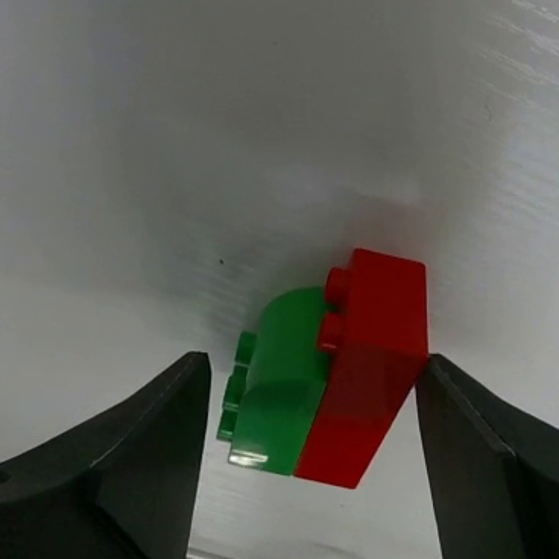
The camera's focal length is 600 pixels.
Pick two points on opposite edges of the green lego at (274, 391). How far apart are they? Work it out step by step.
True size ≈ 5.1 cm
Edges: (253, 467), (303, 289)
Size in the image = √((303 − 253)² + (467 − 289)²) = 185 px
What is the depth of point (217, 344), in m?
0.181
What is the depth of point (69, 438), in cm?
9.0
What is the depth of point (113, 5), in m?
0.114
